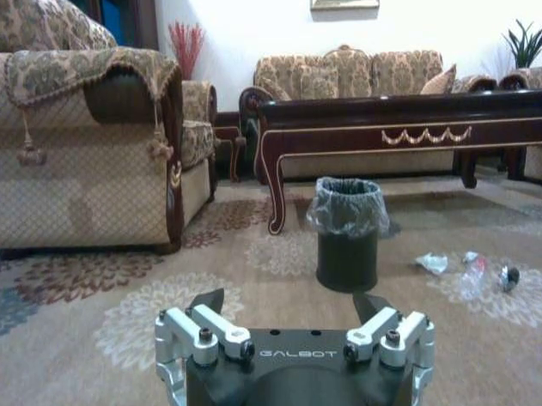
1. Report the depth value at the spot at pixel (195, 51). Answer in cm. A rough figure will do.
310 centimeters.
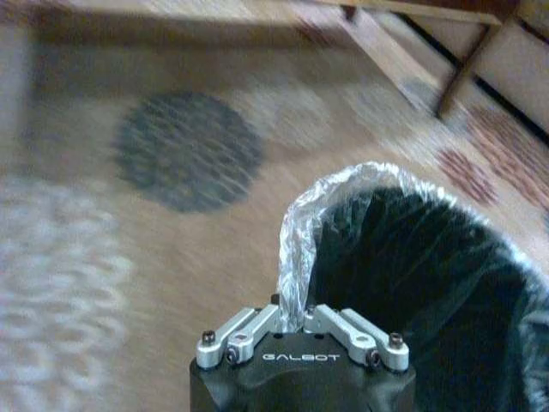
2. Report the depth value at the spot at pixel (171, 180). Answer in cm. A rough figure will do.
63 centimeters.
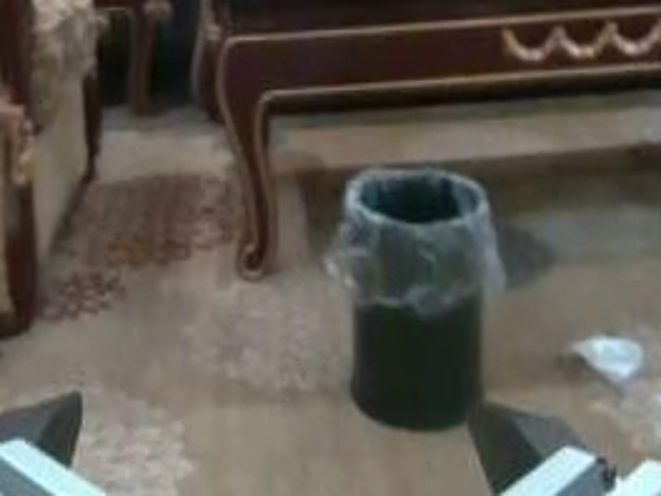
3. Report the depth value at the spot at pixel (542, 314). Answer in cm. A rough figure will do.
163 centimeters.
